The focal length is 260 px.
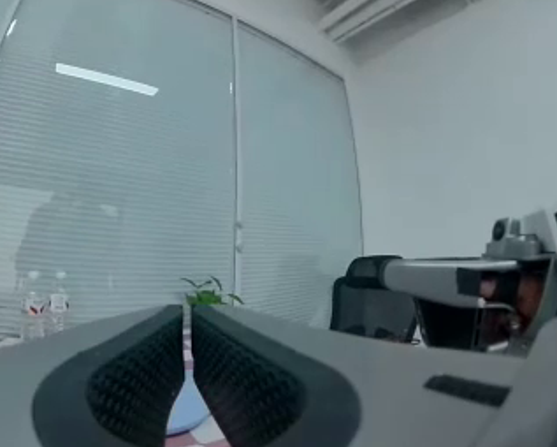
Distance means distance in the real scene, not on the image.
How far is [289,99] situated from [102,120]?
1090 millimetres

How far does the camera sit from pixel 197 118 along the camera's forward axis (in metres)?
1.045

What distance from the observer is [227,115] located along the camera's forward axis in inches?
45.80

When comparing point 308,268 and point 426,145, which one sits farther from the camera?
point 426,145

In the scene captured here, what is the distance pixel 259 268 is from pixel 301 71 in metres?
1.286

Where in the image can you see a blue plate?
(185,410)

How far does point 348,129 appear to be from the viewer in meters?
1.966

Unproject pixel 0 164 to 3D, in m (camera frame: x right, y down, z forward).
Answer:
(-0.840, -0.158, 0.505)

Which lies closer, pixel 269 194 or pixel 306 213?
pixel 269 194

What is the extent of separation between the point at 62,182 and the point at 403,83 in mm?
2304

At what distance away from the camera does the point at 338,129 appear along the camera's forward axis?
1854 mm

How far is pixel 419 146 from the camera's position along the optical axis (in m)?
1.826

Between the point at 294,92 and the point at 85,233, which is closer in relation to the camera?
the point at 85,233

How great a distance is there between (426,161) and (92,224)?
198.2cm

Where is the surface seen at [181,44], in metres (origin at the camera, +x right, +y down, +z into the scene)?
(-0.402, -0.832, 0.998)

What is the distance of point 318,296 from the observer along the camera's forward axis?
1.585 metres

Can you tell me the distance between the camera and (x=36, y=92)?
0.566 m

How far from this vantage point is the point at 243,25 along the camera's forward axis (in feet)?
4.239
